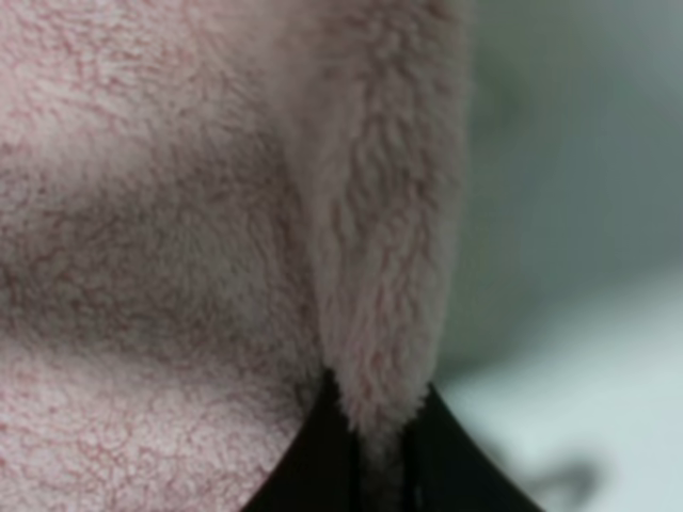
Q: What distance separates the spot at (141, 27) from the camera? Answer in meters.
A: 0.099
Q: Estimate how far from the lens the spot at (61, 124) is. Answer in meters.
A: 0.102
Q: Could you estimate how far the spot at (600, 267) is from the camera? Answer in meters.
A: 0.117
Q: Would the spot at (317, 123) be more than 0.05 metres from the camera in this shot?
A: yes
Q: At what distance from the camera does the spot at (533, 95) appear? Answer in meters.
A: 0.108
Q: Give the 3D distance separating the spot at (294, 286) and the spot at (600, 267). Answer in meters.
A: 0.055
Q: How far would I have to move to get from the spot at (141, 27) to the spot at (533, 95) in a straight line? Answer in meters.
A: 0.063
